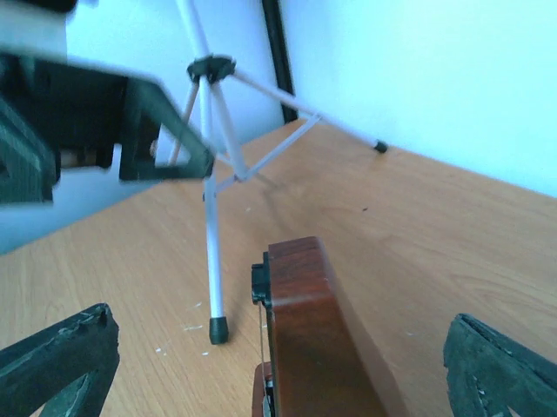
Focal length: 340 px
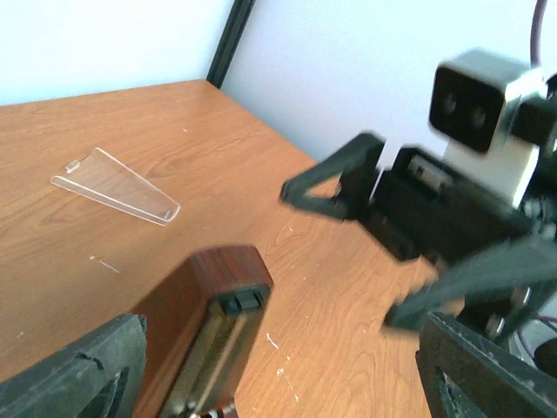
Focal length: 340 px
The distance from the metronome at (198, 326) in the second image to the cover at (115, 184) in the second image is 33.2 cm.
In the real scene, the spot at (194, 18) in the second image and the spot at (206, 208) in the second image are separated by 39.6 cm, point to point.
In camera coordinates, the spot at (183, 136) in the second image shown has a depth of 57.1 cm.
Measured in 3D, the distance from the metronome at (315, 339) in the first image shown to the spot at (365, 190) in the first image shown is 40.6 cm.
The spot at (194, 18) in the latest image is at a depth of 63.6 cm.
